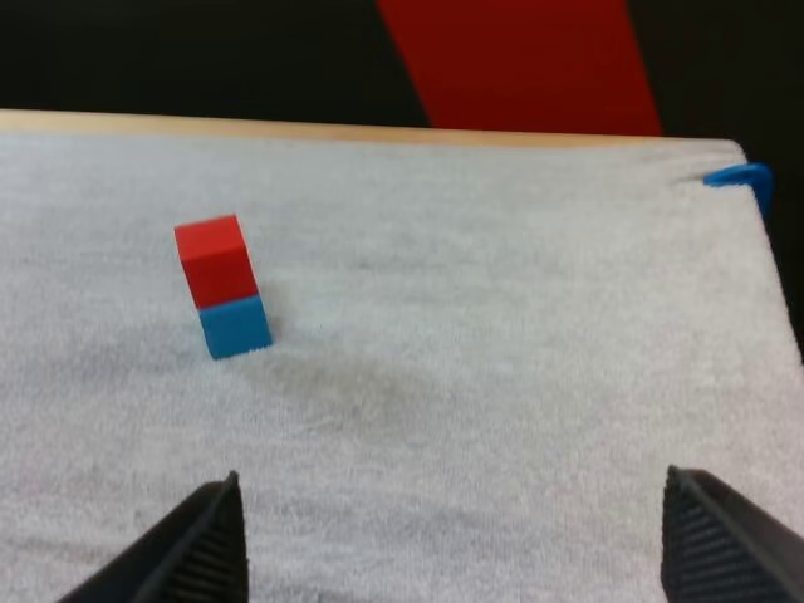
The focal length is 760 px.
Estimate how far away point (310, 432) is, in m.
0.448
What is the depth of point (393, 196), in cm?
64.8
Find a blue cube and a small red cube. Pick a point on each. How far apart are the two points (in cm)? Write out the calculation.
Blue cube: at (235, 325), depth ≈ 49.0 cm
Small red cube: at (214, 254), depth ≈ 45.9 cm
Offset in the image plane ≈ 4.4 cm
Depth offset = 49.0 − 45.9 = 3.1 cm
Total distance = √(offset in the image plane² + depth offset²) = √(4.4² + 3.1²) = 5.4 cm
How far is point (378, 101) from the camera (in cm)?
105.5
